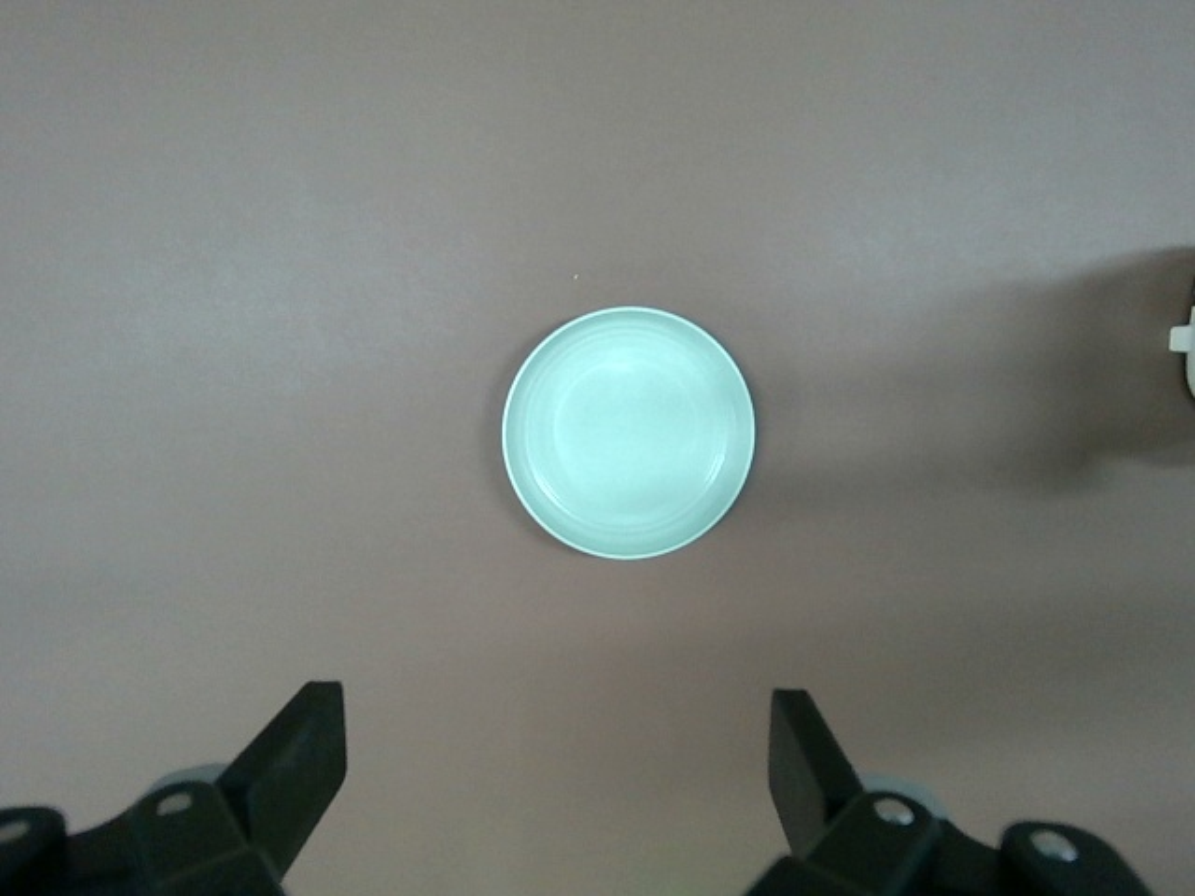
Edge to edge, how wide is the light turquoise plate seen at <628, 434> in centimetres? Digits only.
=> 18.3
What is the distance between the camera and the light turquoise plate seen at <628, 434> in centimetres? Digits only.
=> 54.3
